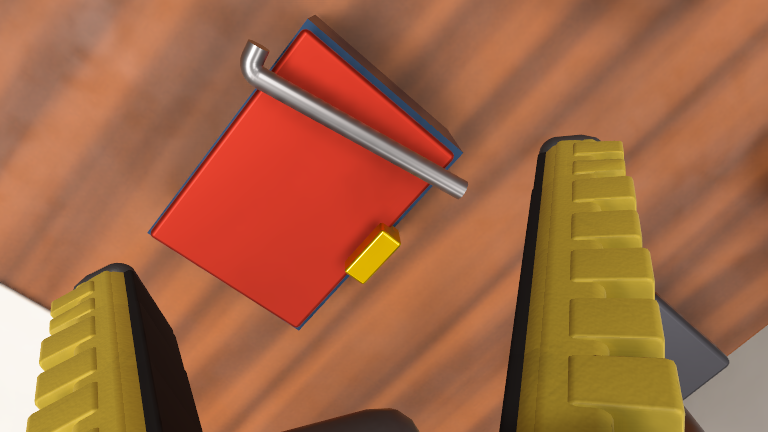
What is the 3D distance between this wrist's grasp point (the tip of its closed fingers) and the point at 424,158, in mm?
114

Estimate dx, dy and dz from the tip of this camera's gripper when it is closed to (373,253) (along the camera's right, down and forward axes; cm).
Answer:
(0.5, 1.1, 13.0)

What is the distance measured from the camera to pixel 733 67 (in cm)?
31.0

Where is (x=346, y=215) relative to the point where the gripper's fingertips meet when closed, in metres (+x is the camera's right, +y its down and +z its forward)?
(-0.009, -0.008, 0.131)

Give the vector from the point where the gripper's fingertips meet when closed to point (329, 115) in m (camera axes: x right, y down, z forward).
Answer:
(-0.014, -0.052, 0.091)

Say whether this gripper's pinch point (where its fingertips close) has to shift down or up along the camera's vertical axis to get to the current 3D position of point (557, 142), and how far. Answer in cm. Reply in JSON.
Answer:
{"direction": "up", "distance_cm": 2.6}

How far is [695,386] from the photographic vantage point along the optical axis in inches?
14.54

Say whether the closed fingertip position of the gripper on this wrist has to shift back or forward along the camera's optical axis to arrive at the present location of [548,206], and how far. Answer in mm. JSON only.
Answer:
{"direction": "back", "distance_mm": 35}

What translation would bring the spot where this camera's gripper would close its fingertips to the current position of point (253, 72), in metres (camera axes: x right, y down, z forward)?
(-0.045, -0.069, 0.082)

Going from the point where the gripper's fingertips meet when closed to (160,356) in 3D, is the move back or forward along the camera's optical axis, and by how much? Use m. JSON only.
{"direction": "back", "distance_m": 0.029}

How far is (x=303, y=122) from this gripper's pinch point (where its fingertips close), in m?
0.13

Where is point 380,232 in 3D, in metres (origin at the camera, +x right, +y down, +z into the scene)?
(-0.002, 0.008, 0.268)

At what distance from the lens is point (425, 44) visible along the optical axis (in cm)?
29.6

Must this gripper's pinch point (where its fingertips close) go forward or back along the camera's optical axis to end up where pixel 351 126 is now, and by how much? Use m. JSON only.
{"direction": "forward", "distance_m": 0.093}

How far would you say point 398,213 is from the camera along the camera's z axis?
0.27 meters

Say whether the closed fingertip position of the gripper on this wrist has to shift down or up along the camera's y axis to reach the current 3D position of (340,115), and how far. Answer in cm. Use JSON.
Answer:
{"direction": "up", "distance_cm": 5.3}

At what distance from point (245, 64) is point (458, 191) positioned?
111 mm

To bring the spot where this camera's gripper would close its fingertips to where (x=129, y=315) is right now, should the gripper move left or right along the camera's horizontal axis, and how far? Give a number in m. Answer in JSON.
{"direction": "left", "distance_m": 0.046}
